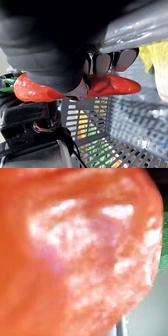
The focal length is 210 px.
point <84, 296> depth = 7.0 centimeters
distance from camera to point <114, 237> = 6.8 centimeters
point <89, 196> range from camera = 6.2 centimeters
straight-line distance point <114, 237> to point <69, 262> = 1.6 centimeters
